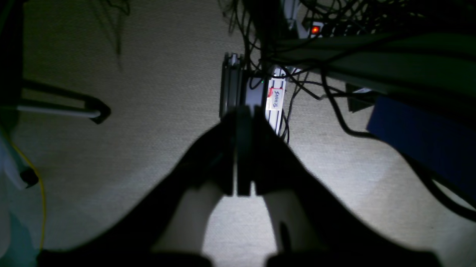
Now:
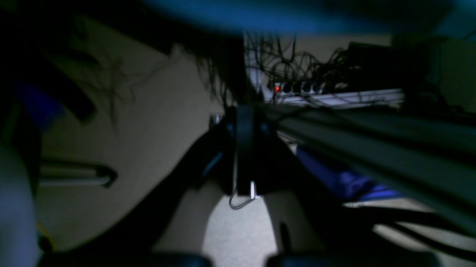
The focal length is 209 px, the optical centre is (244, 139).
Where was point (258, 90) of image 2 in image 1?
[291, 26]
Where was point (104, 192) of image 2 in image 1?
[95, 127]
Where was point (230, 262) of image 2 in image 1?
[226, 217]
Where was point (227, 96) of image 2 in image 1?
[250, 32]
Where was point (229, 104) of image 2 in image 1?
[251, 42]
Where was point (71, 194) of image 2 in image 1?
[58, 125]
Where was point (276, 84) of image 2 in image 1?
[315, 23]
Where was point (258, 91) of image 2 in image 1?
[291, 27]
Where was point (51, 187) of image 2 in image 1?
[34, 114]
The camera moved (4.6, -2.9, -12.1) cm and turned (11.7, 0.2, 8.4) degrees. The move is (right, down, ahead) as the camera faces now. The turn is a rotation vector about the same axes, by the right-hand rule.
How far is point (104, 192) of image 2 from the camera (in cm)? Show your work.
Match in image 1: (95, 127)
Lens distortion: small
Without the rotation = (95, 127) rotated by (-11.7, -0.2, -8.4) degrees = (94, 192)
Shift in x = 94 - 104 = -10 px
Pixels from centre = 94 - 244 = -150 px
Depth = (focal length * move right - pixels from centre * move ahead) / shift = (209 * 4.6 - (-150) * (-12.1)) / (-10) = (961.4 - 1815) / (-10) = -853.6 / (-10) = 85.4 cm
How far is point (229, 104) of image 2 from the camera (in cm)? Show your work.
Match in image 1: (251, 42)
Lens distortion: small
Without the rotation = (251, 42) rotated by (-11.7, -0.2, -8.4) degrees = (240, 90)
Shift in y = 90 - 104 = -14 px
Pixels from centre = 90 - 139 = -49 px
Depth = (focal length * move down - pixels from centre * move ahead) / shift = (209 * (-2.9) - (-49) * (-12.1)) / (-14) = (-606.1 - 592.9) / (-14) = -1199 / (-14) = 85.6 cm
